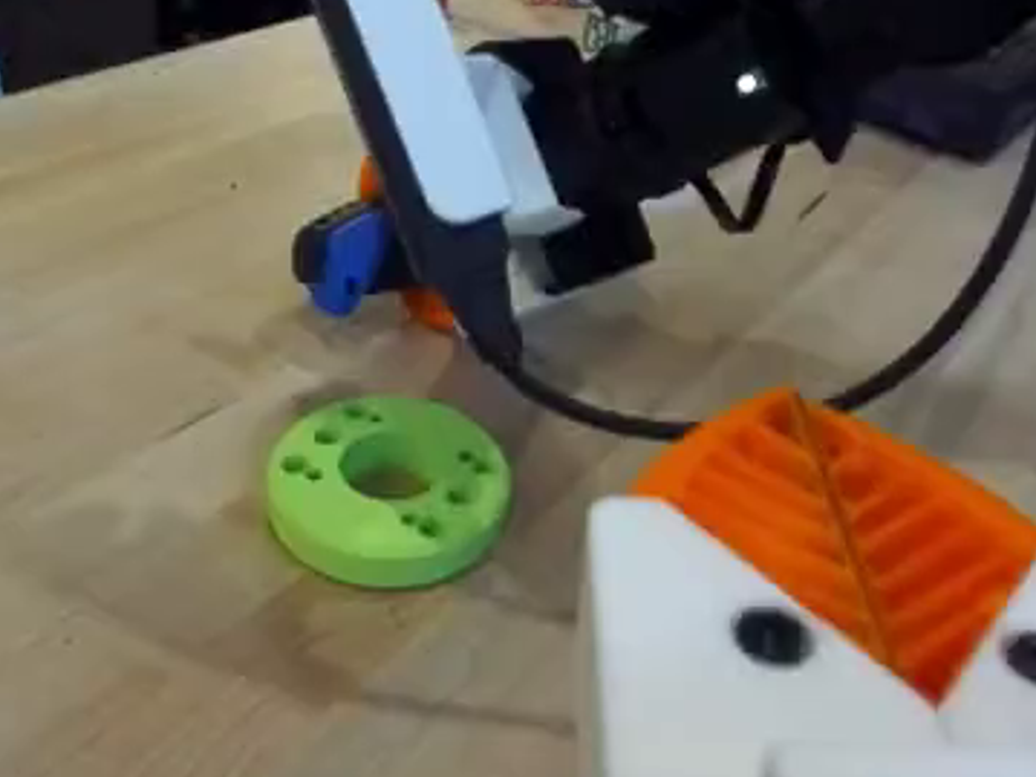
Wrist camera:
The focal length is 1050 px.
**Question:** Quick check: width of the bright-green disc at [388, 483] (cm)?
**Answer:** 8.6

